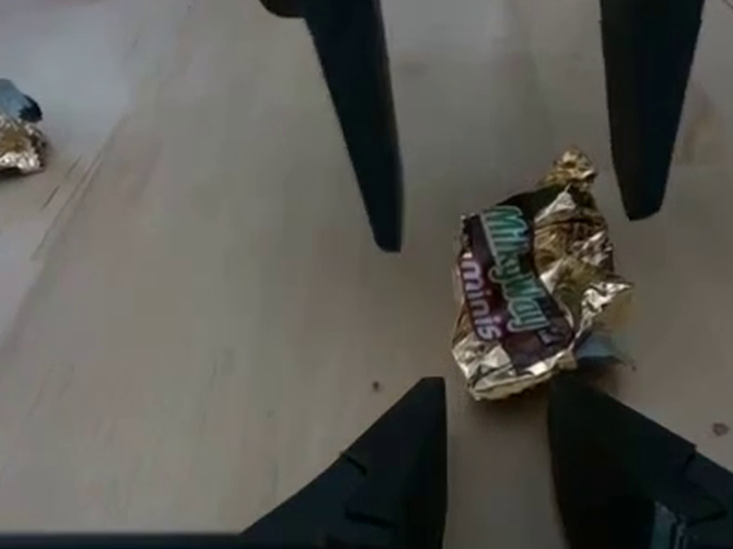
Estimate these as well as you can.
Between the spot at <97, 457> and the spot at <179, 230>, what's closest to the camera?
It looks like the spot at <97, 457> is nearer.
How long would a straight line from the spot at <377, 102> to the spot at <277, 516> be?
3.0 inches or so.
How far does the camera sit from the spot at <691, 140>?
It's 6.1 inches away.
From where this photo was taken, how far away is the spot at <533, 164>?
It's about 6.3 inches away.
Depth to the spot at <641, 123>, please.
Maybe 4.3 inches.
